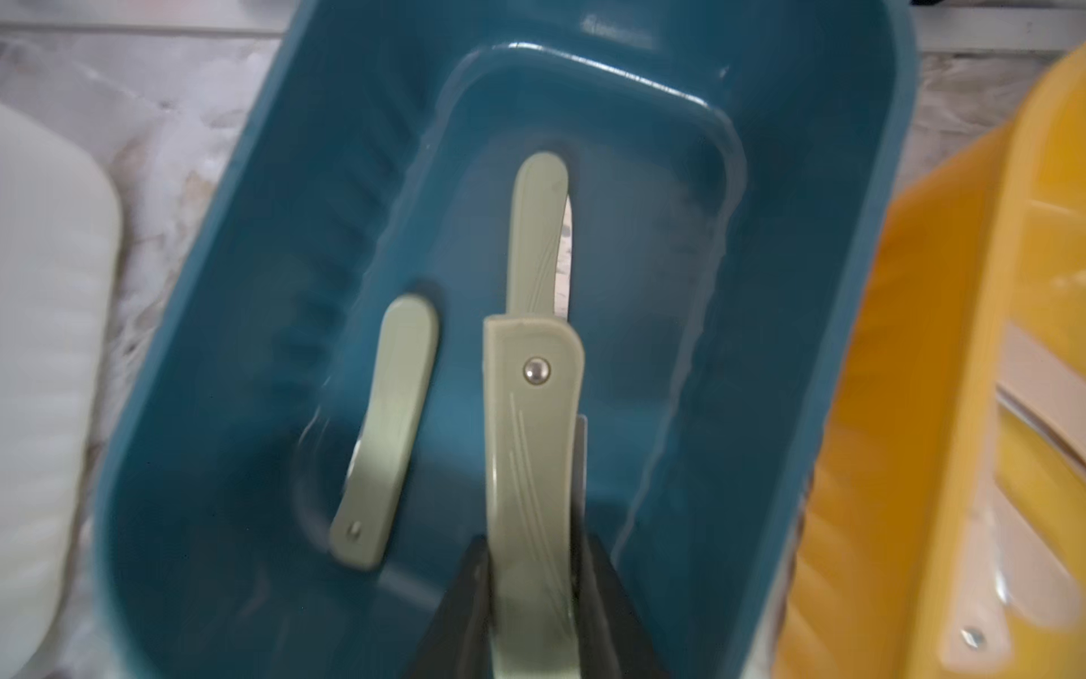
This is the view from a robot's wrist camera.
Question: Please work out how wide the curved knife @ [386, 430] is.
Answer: 2.1 cm

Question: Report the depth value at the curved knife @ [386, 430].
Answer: 14.9 cm

